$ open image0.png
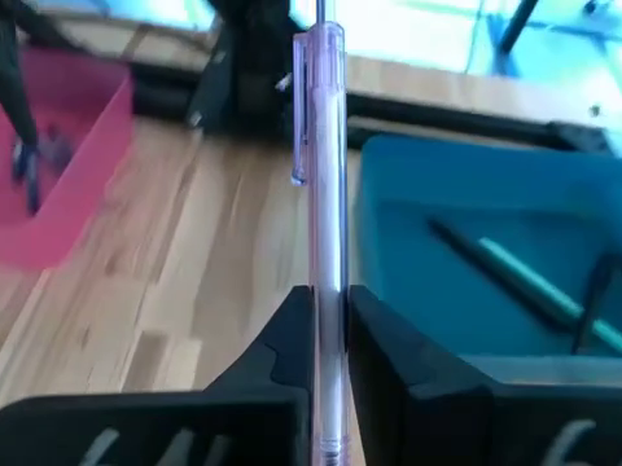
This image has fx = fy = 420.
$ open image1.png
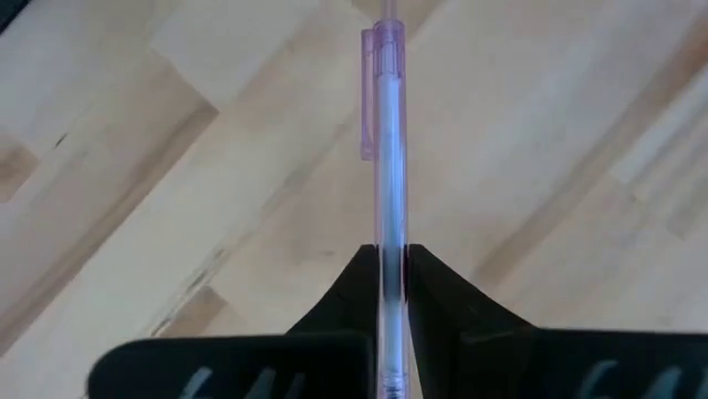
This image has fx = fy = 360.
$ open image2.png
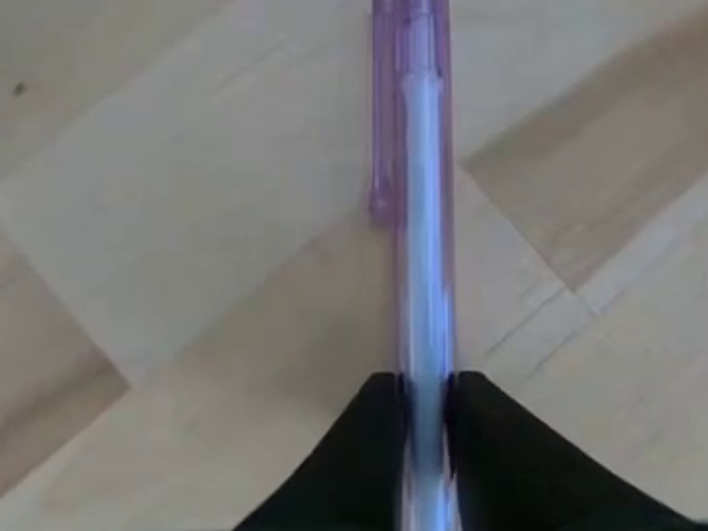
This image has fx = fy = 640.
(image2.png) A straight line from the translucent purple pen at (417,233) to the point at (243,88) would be 0.035 m long.
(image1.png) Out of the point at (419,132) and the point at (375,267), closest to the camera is the point at (375,267).
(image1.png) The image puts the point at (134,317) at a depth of 0.149 m.
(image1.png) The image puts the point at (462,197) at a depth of 0.145 m.
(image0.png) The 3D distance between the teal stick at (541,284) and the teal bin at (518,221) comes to 0.075 m.
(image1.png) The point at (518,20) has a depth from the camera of 0.144 m.
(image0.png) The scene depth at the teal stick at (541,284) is 0.358 m.
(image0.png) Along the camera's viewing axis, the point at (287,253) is 0.354 m out.
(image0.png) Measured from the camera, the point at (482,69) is 2.260 m away.
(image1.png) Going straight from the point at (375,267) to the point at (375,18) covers 0.108 m.
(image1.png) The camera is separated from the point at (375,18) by 0.146 m.
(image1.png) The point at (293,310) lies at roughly 0.147 m from the camera.
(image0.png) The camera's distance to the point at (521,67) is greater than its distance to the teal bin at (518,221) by 1.922 m.
